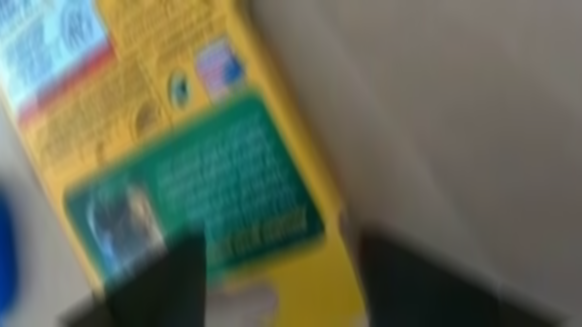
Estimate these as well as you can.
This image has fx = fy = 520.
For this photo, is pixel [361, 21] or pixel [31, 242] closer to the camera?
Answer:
pixel [361, 21]
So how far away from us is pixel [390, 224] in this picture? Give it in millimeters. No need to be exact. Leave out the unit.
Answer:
104
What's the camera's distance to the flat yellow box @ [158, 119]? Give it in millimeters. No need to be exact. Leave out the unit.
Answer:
105
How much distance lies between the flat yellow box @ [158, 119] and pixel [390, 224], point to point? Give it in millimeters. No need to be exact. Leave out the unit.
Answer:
51
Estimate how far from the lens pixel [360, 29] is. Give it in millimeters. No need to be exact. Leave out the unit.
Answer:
98
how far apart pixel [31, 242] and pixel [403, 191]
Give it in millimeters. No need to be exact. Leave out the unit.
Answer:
107
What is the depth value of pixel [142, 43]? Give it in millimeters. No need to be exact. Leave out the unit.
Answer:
103
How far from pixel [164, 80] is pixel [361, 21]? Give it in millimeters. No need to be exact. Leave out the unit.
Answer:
40
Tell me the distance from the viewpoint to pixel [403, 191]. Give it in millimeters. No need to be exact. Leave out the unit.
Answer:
102
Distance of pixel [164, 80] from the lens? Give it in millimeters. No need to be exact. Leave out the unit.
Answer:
103
